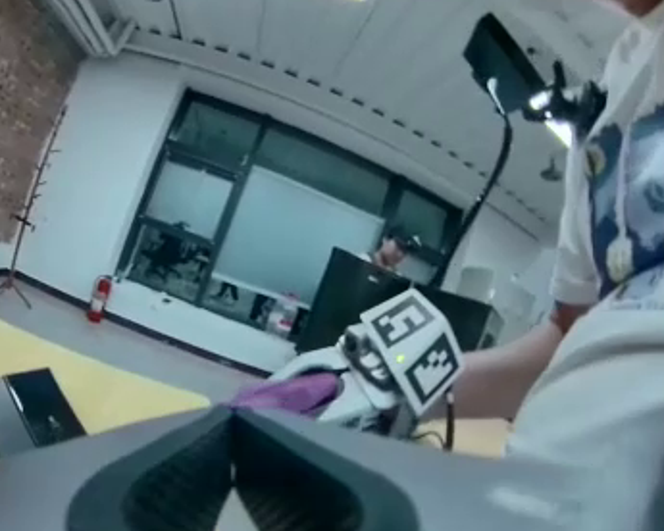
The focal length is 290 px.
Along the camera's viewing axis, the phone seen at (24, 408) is 17.5 cm out.
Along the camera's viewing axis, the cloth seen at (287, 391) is 23.0 cm out.
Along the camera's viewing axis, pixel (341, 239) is 316.2 cm out.
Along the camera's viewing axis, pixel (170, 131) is 245.9 cm out.
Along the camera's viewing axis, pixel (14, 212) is 155.3 cm out.
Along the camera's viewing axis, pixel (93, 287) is 204.0 cm out.
